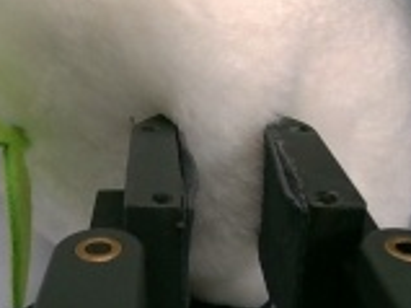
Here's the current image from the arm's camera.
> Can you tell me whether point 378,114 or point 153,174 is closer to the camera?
Point 153,174.
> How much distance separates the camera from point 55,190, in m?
0.130 metres.
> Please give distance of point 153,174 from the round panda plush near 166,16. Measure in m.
0.030 metres.
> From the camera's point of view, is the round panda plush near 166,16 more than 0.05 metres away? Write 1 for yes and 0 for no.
1
